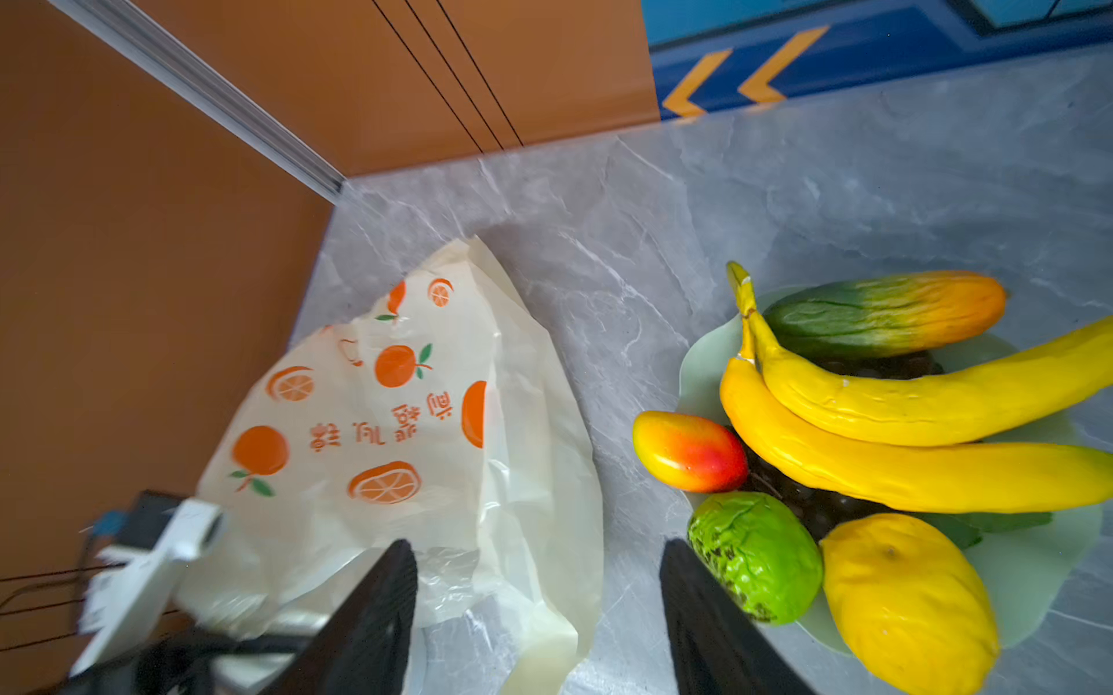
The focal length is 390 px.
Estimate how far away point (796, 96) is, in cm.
43.1
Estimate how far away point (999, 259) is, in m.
0.31
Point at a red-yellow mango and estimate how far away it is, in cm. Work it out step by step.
Location: (690, 450)
Endpoints: (633, 445), (747, 463)
Size in pixels = √((747 − 633)² + (463 − 445)²) = 115 px
True size ≈ 7.8 cm
Distance = focal length × true size / size in pixels = 390 × 7.8 / 115 = 26.5 cm
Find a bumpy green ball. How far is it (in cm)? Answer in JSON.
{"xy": [755, 556], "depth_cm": 22.1}
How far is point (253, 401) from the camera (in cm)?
35.7
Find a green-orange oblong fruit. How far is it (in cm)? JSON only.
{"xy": [886, 313], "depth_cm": 24.4}
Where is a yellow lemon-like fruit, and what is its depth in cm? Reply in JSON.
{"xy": [909, 601], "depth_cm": 18.9}
